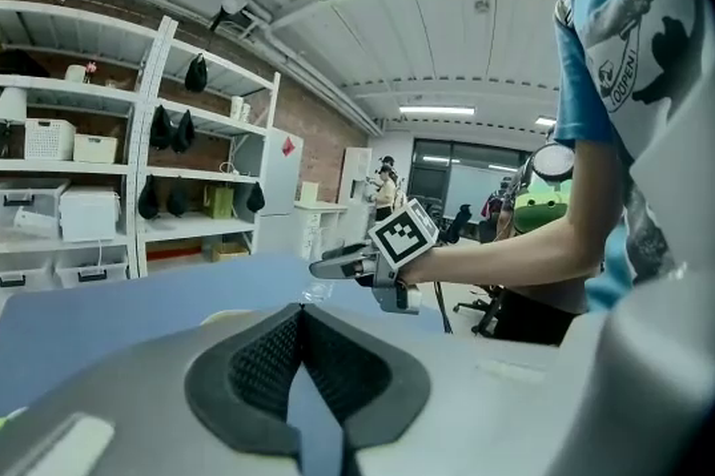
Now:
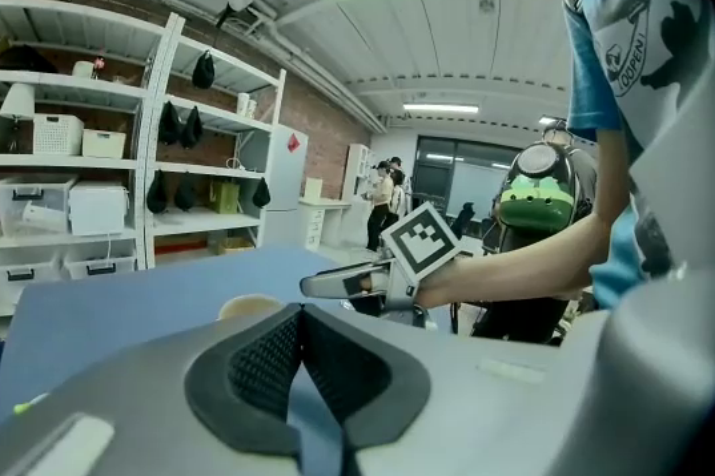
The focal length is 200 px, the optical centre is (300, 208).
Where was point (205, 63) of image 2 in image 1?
[198, 66]
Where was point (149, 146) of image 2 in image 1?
[141, 151]
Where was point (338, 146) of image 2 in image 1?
[334, 150]
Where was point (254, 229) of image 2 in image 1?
[249, 234]
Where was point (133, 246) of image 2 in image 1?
[125, 252]
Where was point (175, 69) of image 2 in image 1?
[167, 73]
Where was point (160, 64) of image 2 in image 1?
[152, 67]
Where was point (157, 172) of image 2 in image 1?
[149, 177]
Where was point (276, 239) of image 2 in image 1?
[271, 244]
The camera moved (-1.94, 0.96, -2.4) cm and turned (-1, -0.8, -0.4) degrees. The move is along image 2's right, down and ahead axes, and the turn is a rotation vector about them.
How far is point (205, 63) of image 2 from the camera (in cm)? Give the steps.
Same point in image 1: (198, 66)
Lens distortion: too large to triangulate
Depth ~ 104.7 cm
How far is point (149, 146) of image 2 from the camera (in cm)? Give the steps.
Same point in image 1: (141, 151)
Lens distortion: too large to triangulate
Depth ~ 99.3 cm
